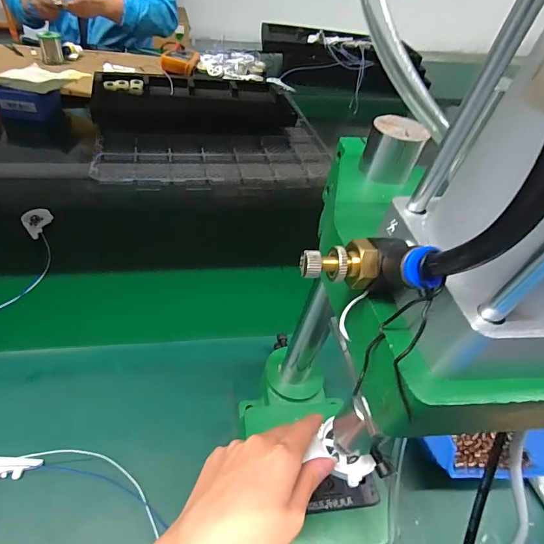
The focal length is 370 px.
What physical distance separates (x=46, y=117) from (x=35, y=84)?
0.07 metres

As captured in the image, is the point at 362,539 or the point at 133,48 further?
the point at 133,48

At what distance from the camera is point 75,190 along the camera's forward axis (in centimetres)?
66.4

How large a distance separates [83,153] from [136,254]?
1.411ft

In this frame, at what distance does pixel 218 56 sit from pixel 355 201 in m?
1.19

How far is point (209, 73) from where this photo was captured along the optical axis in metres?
1.13

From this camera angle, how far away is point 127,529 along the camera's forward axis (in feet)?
1.03

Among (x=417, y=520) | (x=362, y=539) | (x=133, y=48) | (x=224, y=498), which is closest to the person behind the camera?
(x=224, y=498)

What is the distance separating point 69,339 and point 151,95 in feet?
2.22

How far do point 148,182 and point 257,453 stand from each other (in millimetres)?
589

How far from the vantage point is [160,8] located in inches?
47.27

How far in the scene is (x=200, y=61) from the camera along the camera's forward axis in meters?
1.16

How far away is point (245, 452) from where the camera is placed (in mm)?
237

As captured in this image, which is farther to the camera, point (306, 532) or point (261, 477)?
point (306, 532)

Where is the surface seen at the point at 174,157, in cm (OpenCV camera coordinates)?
(-20.9, -23.7, 75.6)

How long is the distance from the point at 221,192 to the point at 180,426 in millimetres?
464

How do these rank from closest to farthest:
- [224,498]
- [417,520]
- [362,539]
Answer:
[224,498] → [362,539] → [417,520]

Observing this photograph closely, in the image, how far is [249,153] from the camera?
0.81 m

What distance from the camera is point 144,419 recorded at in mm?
402

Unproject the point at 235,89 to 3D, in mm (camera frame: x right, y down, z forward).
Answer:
(-103, -484, 991)

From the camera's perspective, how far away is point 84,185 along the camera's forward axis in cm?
66.6

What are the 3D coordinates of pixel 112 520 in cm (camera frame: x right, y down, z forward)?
(-14.9, 23.1, 31.8)

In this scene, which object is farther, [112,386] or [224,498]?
[112,386]
